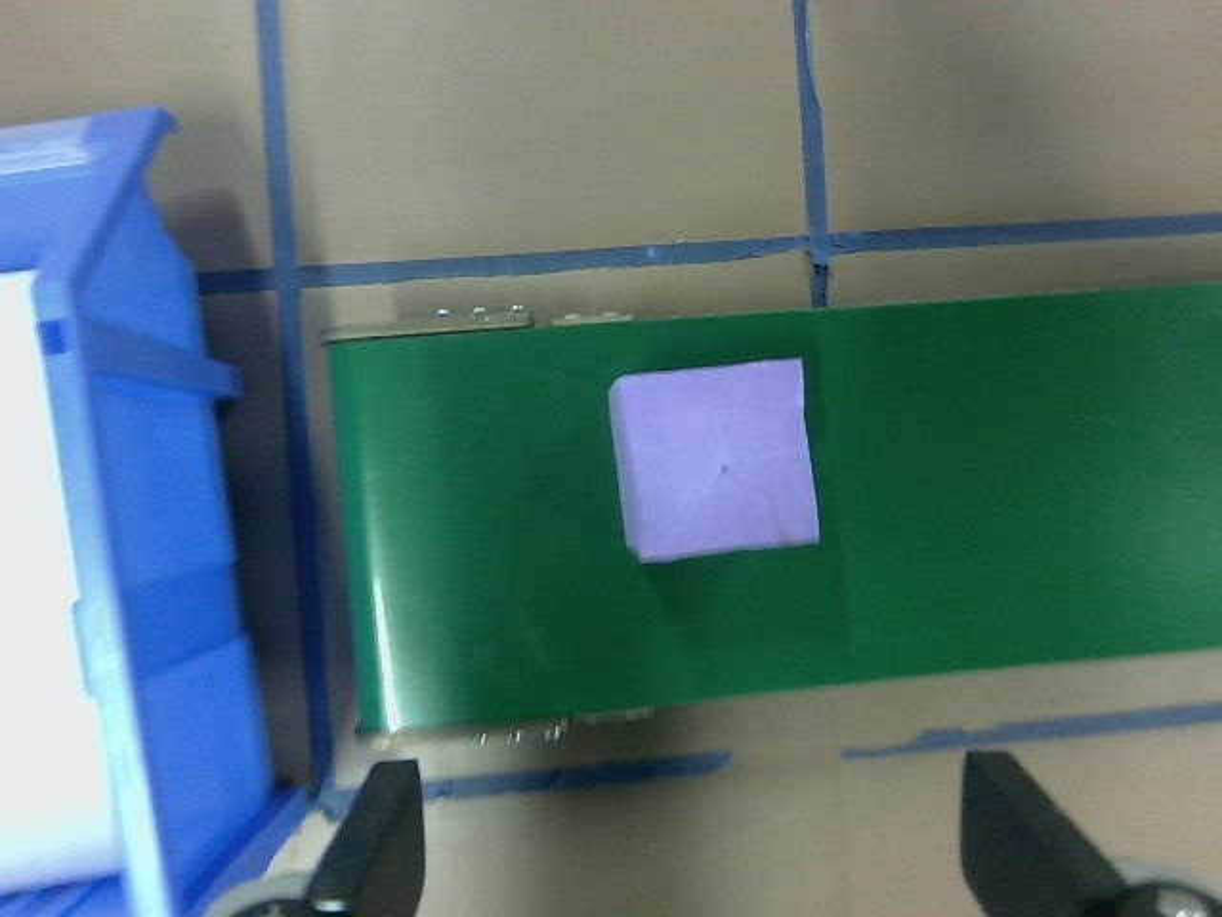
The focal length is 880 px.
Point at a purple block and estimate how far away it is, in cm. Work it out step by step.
Position in the image: (711, 440)
Edge pixels: (618, 471), (808, 451)
Size in pixels = sqrt((808 - 618)^2 + (471 - 451)^2) = 191 px
Actual size: about 6.9 cm
Depth = focal length * actual size / size in pixels = 880 * 6.9 / 191 = 31.8 cm
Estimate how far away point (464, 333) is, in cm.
33.2
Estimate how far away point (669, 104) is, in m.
0.407
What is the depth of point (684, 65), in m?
0.407
